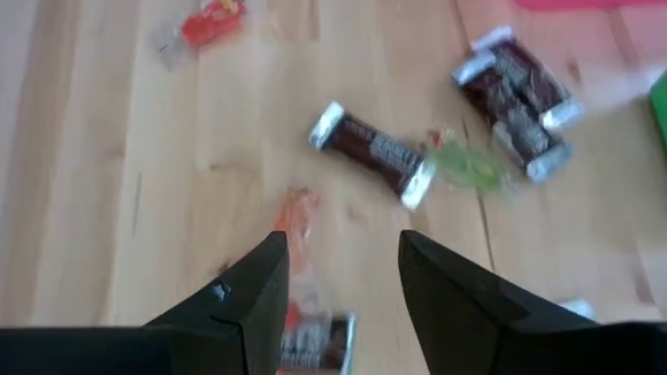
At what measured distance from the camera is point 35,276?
21.2cm

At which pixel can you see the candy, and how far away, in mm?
[372,152], 232 mm

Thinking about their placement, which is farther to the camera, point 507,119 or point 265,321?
point 507,119

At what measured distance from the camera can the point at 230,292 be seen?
6.7cm

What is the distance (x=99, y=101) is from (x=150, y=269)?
12.3cm

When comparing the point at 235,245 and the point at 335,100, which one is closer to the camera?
the point at 235,245

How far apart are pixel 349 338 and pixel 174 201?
0.13 metres

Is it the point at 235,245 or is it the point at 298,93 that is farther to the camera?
the point at 298,93

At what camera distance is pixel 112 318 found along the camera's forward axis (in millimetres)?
206

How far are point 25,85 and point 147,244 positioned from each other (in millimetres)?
150

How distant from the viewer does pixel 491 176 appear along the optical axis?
0.769 feet

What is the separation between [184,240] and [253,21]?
0.536 feet

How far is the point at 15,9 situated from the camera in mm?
269

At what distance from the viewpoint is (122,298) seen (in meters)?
0.21

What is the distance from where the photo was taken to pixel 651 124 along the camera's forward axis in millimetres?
249

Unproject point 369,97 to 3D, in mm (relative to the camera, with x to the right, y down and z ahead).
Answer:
(24, -60, 252)

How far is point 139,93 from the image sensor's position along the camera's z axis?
250 mm

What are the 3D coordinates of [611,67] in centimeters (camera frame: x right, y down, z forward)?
(19.1, -8.3, 26.3)
